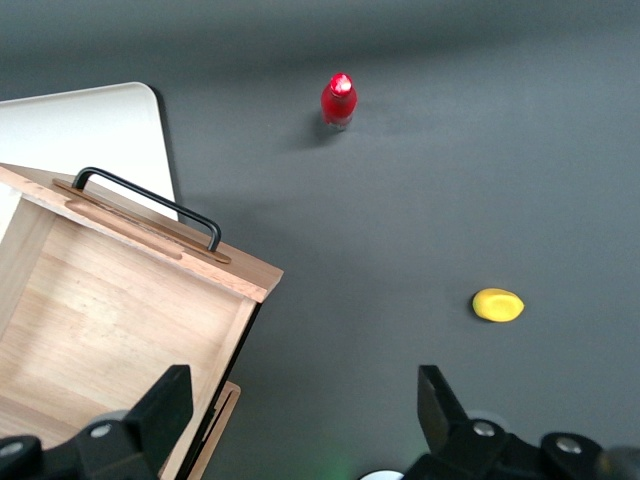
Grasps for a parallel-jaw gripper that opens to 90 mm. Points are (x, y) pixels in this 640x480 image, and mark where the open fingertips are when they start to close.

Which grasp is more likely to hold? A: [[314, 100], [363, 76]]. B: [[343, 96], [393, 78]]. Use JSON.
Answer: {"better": "A", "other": "finger_hits_object"}

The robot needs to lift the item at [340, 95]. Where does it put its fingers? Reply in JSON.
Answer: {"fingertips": [[318, 76], [358, 110]]}

